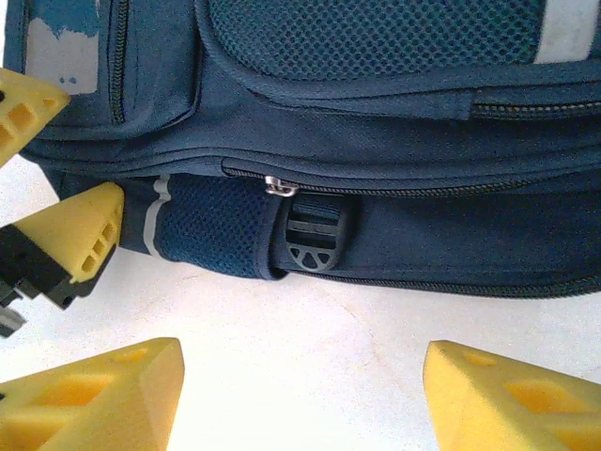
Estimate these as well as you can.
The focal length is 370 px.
Operator: Of the surface at (148, 407) and the surface at (512, 240), which lies nearer to the camera?
Robot: the surface at (148, 407)
Operator: Distance of the dark plastic buckle at (310, 242) from the lens? (Unit: centimetres)
Robot: approx. 18 cm
Operator: Let me know the depth of the surface at (113, 217). (Unit: centimetres)
Robot: approx. 22 cm
Operator: Depth reading at the surface at (243, 233)? (Unit: centimetres)
Robot: approx. 18 cm
Operator: How far away from the viewer does the surface at (171, 144) sit? (Unit: centimetres)
Robot: approx. 17 cm
Operator: What's the camera's distance to the surface at (394, 165)? (Unit: centimetres)
Robot: approx. 13 cm
Operator: How much distance separates the camera from the surface at (217, 308)? (Unit: centimetres)
Robot: approx. 23 cm
Operator: Quick check: how far is the surface at (512, 240) from the dark plastic buckle at (310, 242)? (Unit: centimetres)
Robot: approx. 9 cm
